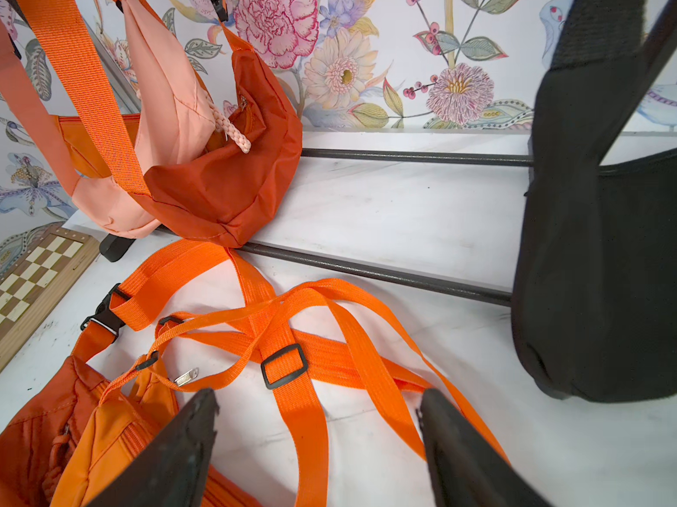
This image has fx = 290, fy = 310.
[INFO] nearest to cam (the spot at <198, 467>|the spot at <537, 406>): The spot at <198, 467>
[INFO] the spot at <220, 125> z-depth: 33.7 cm
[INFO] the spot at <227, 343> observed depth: 31.9 cm
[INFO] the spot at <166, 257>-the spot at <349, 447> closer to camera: The spot at <349, 447>
